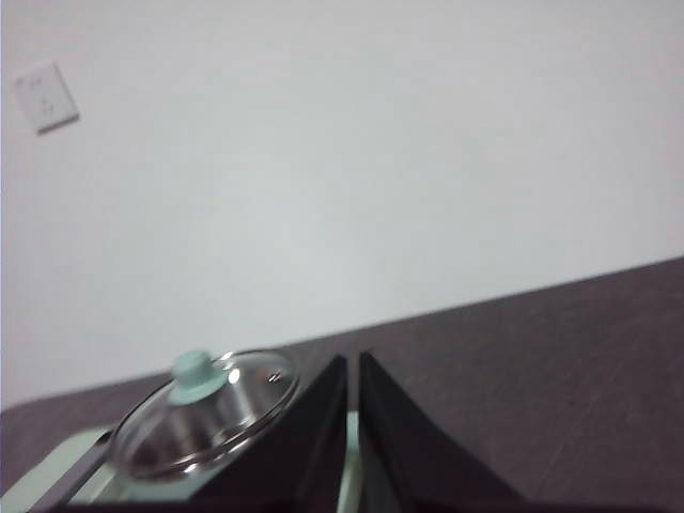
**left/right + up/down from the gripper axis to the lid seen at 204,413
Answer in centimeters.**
10.8 to the left, 16.6 down

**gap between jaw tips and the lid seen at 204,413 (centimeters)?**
27.2

